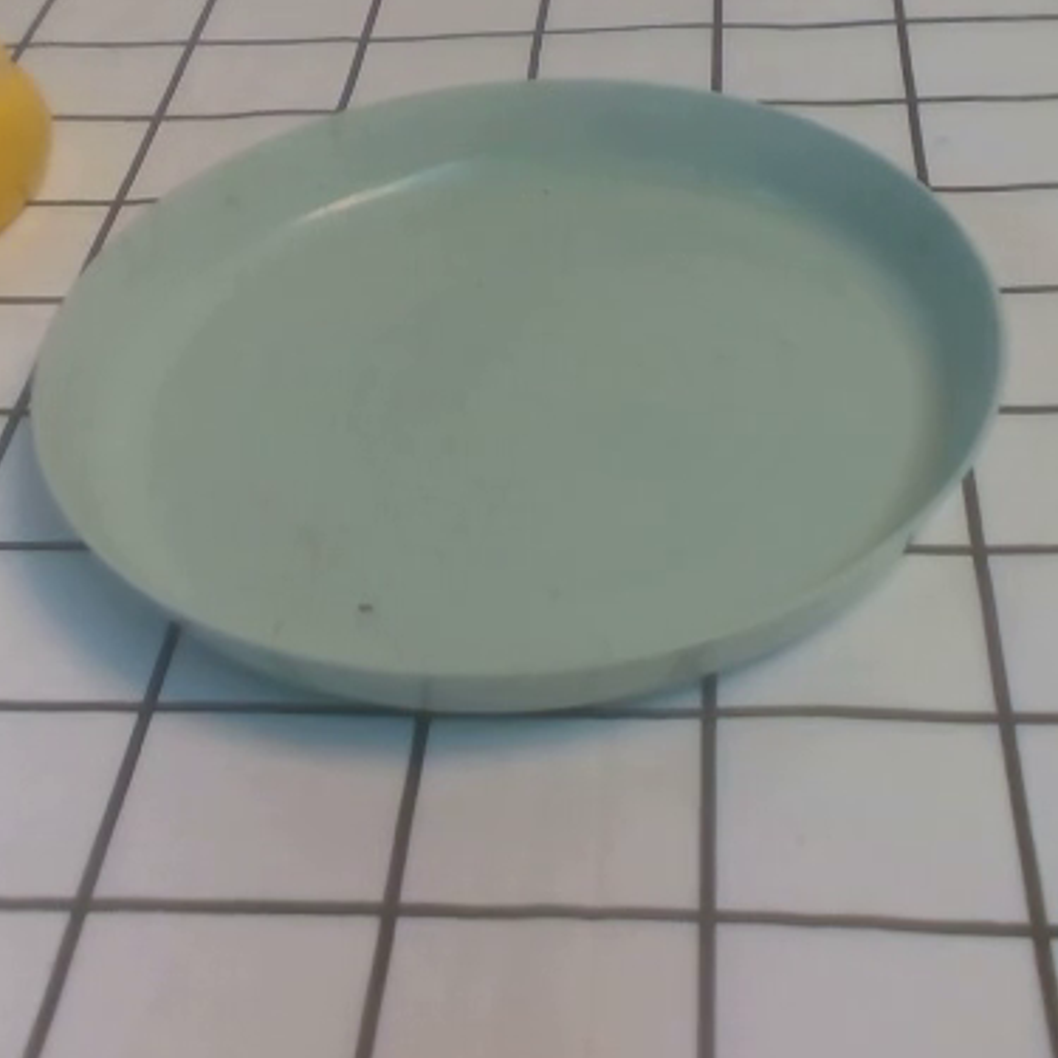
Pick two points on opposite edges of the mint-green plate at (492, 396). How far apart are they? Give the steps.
True size ≈ 19.5 cm
Opposite edges: (35, 396), (997, 396)
Size in the image = 997 - 35 = 962 px
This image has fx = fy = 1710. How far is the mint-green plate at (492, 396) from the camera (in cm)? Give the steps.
Depth = focal length · true size / size in the image = 1710 · 19.5 / 962 = 34.7 cm
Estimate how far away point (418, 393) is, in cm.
37.1
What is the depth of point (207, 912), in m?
0.28
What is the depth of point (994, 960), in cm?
26.4
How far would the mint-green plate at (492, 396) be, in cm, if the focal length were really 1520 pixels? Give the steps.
Depth = focal length · true size / size in the image = 1520 · 19.5 / 962 = 30.8 cm
